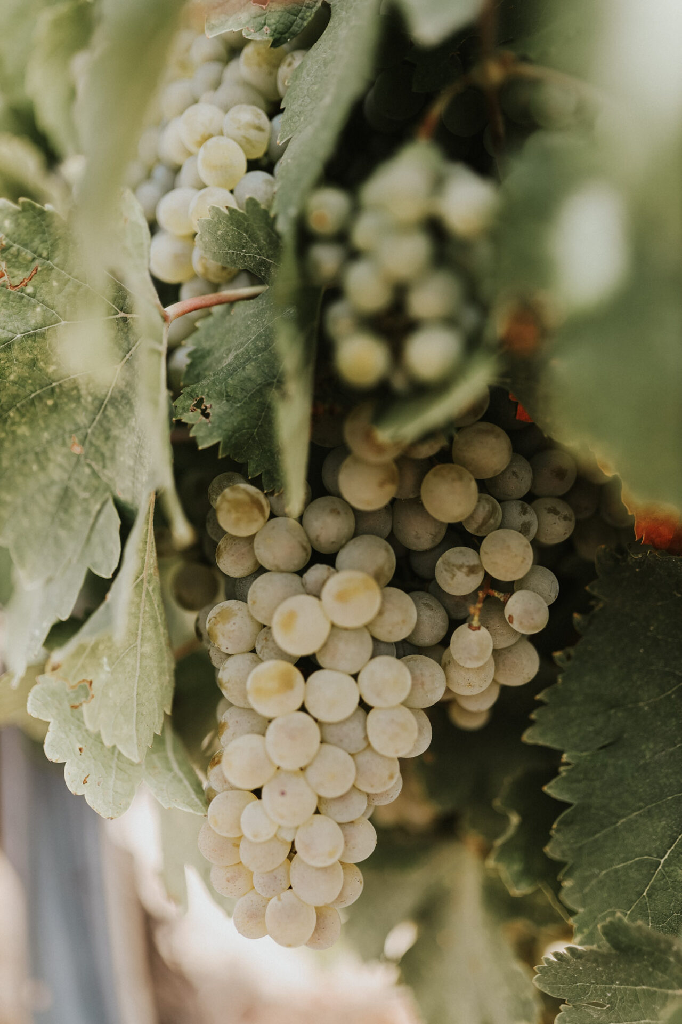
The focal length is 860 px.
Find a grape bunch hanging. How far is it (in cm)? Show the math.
Location: (366, 643)
Edges: (235, 921), (489, 409)
Size in the image = sqrt((489 - 235)**2 + (921 - 409)**2) = 572 px
Actual size ~ 14.9 cm
Depth = focal length * actual size / size in the image = 860 * 14.9 / 572 = 22.4 cm
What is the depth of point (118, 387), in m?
0.230
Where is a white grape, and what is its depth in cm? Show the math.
Location: (351, 598)
Edges: (324, 609), (379, 587)
Size in the image = sqrt((379 - 324)**2 + (609 - 587)**2) = 59 px
Actual size ~ 1.5 cm
Depth = focal length * actual size / size in the image = 860 * 1.5 / 59 = 21.9 cm
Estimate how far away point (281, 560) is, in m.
0.226
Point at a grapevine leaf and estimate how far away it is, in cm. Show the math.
Location: (127, 652)
Edges: (119, 748), (151, 500)
Size in the image = sqrt((151 - 119)**2 + (748 - 500)**2) = 250 px
Actual size ~ 6.8 cm
Depth = focal length * actual size / size in the image = 860 * 6.8 / 250 = 23.4 cm
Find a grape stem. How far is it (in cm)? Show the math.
Location: (211, 301)
Edges: (164, 313), (267, 286)
Size in the image = sqrt((267 - 164)**2 + (313 - 286)**2) = 106 px
Actual size ~ 2.9 cm
Depth = focal length * actual size / size in the image = 860 * 2.9 / 106 = 23.5 cm
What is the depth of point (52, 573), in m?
0.228
